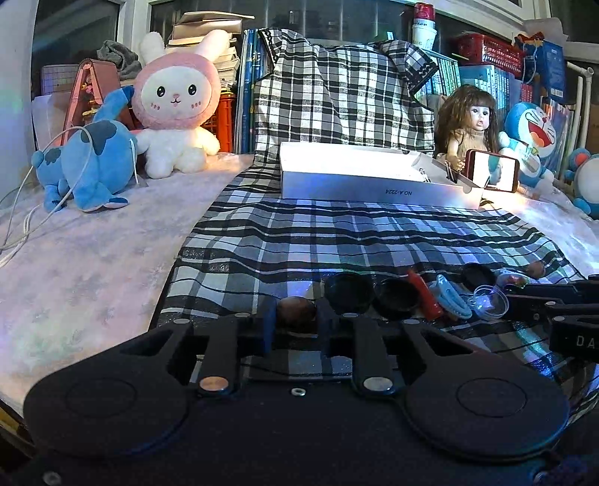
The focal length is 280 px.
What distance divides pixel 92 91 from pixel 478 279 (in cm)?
63.7

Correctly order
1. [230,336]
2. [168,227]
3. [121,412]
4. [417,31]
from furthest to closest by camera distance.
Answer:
[417,31] > [168,227] > [230,336] > [121,412]

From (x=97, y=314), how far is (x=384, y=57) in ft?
2.231

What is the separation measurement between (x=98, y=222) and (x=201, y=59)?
33.7 cm

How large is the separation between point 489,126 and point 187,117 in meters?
0.653

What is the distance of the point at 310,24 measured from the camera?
2.350ft

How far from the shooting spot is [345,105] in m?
0.537

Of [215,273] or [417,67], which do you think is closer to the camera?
[215,273]

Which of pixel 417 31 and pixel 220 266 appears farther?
pixel 417 31

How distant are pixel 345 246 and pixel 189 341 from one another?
0.189 m

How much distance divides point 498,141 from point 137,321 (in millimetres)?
748

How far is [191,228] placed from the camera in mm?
273

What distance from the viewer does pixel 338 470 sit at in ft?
0.115

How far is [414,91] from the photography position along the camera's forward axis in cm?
51.8

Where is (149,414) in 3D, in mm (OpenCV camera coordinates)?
(-31, 38, 44)

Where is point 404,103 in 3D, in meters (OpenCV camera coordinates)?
(0.242, -0.299, 0.552)

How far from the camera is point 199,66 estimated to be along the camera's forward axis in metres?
0.403

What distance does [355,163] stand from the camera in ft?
1.697

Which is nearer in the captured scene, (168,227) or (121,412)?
(121,412)

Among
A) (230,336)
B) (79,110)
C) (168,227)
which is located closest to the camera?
(230,336)

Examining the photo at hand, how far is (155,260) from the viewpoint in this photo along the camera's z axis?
21.9 cm

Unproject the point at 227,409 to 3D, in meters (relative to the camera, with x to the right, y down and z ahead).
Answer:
(-0.015, 0.038, 0.051)

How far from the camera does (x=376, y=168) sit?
0.507 m
